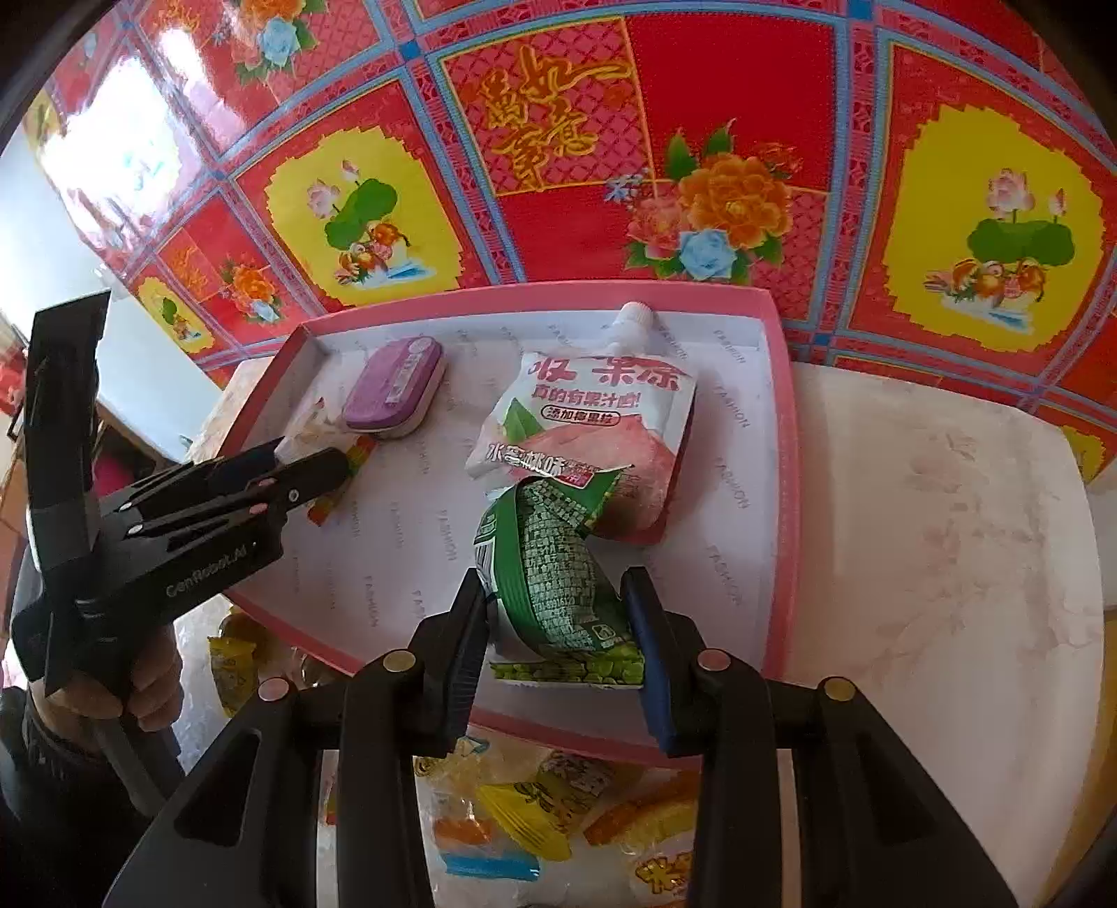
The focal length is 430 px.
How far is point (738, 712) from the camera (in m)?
0.060
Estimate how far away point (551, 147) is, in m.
0.124
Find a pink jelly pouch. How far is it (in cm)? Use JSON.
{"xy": [576, 418], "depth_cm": 14.2}
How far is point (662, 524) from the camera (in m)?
0.147
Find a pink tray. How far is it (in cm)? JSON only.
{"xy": [731, 332], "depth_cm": 17.2}
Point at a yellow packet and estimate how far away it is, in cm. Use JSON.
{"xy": [541, 811], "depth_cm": 8.6}
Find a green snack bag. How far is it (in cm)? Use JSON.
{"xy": [560, 622], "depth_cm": 9.2}
